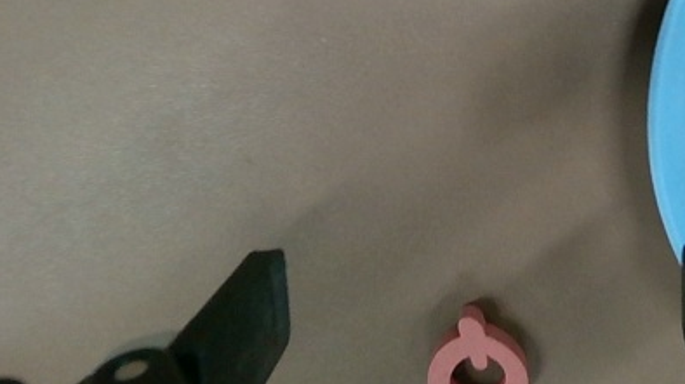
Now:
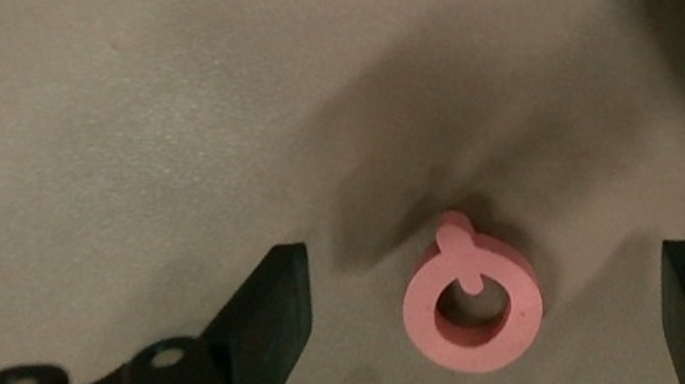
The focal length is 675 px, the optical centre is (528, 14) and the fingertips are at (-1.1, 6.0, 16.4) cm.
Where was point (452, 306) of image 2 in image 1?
[463, 374]
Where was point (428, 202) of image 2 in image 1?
[456, 296]
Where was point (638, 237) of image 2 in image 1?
[604, 341]
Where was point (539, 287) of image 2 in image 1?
[527, 370]
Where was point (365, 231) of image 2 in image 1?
[407, 311]
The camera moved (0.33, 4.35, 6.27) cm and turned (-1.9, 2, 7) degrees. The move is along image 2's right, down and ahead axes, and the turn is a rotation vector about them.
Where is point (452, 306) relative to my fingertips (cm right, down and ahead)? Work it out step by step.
Same point in image 1: (463, 374)
Lens distortion: small
With the camera's turn undone = (463, 374) rotated by (1.9, -2, -7) degrees = (483, 353)
Disparity in y = 353 - 306 = 47 px
Pixels from centre = 353 - 14 = 339 px
Depth = (focal length * move down - pixels from centre * move ahead) / disparity = (675 * 4.35 - 339 * 6.27) / 47 = (2936.25 - 2125.53) / 47 = 810.72 / 47 = 17.2 cm
Right of the camera = (x - centre x) * depth / focal length = (452 - 528) * 17.2 / 675 = -1.9 cm
Down from the camera = (y - centre y) * depth / focal length = (306 - 14) * 17.2 / 675 = 7.4 cm
From the fingertips = (right, down, depth) - fingertips = (-1.9, 7.4, 17.2) - (-1.1, 6.0, 16.4) = (-0.8, 1.4, 0.8) cm
If I closed now, would that point be between the fingertips? maybe
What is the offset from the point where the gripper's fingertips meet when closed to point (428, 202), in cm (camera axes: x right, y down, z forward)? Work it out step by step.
Same point in image 1: (456, 296)
Lens distortion: small
With the camera's turn undone = (456, 296) rotated by (1.9, -2, -7) degrees = (467, 279)
Disparity in y = 279 - 202 = 77 px
Pixels from centre = 279 - 14 = 265 px
Depth = (focal length * move down - pixels from centre * move ahead) / disparity = (675 * 4.35 - 265 * 6.27) / 77 = (2936.25 - 1661.55) / 77 = 1274.7 / 77 = 16.6 cm
Right of the camera = (x - centre x) * depth / focal length = (428 - 528) * 16.6 / 675 = -2.5 cm
Down from the camera = (y - centre y) * depth / focal length = (202 - 14) * 16.6 / 675 = 4.6 cm
From the fingertips = (right, down, depth) - fingertips = (-2.5, 4.6, 16.6) - (-1.1, 6.0, 16.4) = (-1.4, -1.4, 0.2) cm
If I closed now, would that point be between the fingertips? maybe
